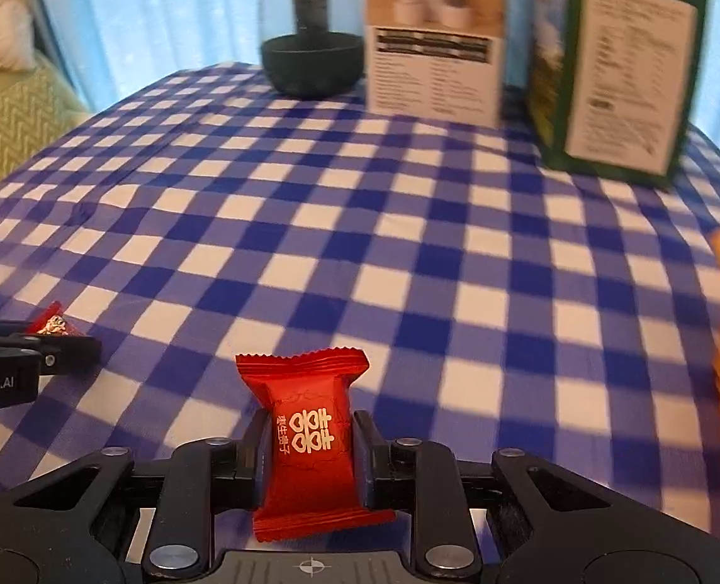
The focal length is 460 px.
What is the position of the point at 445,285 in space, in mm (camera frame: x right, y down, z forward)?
(48, -4, 261)

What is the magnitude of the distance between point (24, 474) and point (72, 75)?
138.2 cm

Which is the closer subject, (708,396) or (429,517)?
(429,517)

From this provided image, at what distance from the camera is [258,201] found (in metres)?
0.327

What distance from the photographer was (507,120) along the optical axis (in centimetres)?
43.7

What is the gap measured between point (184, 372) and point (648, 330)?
0.253 metres

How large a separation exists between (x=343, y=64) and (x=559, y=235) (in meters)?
0.315

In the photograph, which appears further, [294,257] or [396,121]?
[396,121]

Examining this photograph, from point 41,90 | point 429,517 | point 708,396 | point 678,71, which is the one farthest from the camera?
point 41,90

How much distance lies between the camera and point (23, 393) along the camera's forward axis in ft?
0.417

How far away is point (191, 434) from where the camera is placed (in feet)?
0.632

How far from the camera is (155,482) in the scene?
0.258ft

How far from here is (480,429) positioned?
195mm

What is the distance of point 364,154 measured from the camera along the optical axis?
380 mm

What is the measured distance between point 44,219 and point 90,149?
0.134 meters

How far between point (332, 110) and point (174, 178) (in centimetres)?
18.9

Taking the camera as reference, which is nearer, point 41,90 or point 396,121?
point 396,121

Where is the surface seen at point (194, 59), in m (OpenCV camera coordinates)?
(-0.354, -0.523, 0.911)

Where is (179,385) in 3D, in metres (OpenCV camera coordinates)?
(-0.087, 0.045, 0.213)

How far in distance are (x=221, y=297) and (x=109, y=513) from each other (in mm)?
199

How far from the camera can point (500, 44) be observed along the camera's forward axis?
37.9cm

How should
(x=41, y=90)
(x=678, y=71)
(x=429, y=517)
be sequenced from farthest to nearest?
1. (x=41, y=90)
2. (x=678, y=71)
3. (x=429, y=517)

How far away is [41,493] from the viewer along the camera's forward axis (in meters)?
0.063
